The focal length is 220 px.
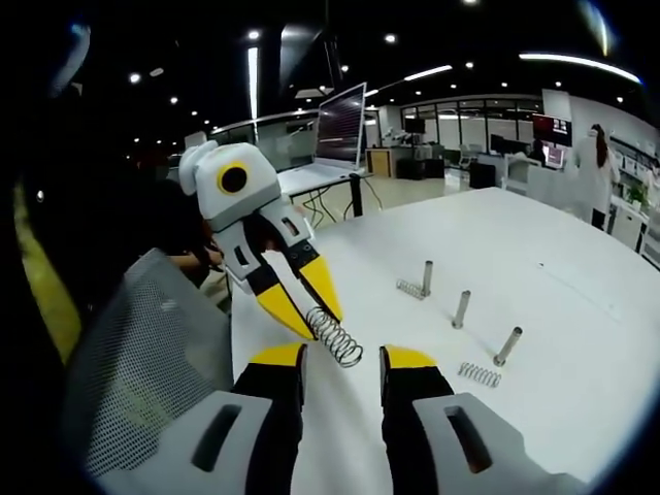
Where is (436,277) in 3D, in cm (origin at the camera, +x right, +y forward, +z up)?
(17.0, 35.2, -4.4)

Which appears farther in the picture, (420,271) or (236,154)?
(420,271)

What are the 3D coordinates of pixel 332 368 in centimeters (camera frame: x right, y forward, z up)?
(-0.7, 23.1, -13.6)

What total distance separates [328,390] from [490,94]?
257.92 inches

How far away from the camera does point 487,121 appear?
3.882 meters

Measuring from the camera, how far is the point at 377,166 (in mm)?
5087

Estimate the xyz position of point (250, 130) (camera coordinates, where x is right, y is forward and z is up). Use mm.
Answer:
(-2513, 5138, 3462)

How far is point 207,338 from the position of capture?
0.834 ft

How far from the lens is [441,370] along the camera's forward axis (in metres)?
0.202

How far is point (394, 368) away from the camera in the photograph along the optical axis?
83mm

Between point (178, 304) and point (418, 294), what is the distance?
0.353 meters

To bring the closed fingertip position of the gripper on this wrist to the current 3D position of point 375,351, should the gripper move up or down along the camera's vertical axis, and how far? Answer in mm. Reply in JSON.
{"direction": "down", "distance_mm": 58}

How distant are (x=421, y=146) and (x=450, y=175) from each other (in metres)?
0.985

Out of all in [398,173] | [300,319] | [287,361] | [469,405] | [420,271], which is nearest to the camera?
[469,405]

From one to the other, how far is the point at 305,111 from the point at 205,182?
6.504m

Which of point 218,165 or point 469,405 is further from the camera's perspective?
point 218,165

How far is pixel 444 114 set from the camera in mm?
4717

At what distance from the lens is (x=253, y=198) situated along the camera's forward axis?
7.08 inches

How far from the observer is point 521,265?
0.332m

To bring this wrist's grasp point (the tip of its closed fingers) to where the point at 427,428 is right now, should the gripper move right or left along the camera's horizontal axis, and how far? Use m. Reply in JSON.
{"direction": "right", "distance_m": 0.021}

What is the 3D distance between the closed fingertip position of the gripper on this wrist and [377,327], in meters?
0.166

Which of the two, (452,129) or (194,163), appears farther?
(452,129)

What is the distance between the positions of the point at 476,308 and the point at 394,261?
188 millimetres

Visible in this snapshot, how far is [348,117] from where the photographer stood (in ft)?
1.721

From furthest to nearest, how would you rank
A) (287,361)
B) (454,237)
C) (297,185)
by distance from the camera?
(297,185), (454,237), (287,361)

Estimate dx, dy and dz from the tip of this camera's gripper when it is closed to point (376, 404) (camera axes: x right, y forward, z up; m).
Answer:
(0.035, 0.057, -0.094)

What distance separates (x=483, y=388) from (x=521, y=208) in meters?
0.754
